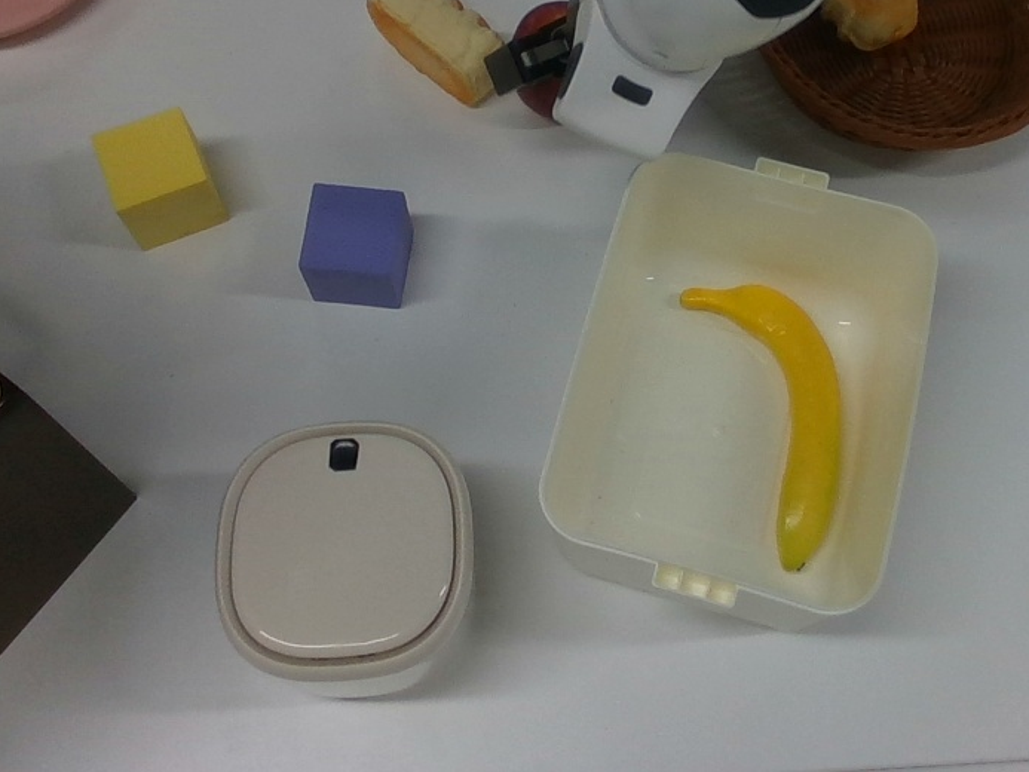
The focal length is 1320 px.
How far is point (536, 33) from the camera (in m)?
0.829
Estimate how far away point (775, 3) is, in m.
0.576
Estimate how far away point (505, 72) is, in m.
0.811
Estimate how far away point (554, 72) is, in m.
0.829
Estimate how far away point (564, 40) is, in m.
0.787
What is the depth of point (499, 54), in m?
0.810
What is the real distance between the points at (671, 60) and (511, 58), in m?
0.148
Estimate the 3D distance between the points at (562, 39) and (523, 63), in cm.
2.9
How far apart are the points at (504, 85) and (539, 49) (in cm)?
4.2
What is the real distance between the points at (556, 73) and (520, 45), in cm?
4.8
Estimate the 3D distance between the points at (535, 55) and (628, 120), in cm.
11.2
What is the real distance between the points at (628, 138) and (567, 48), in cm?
10.8
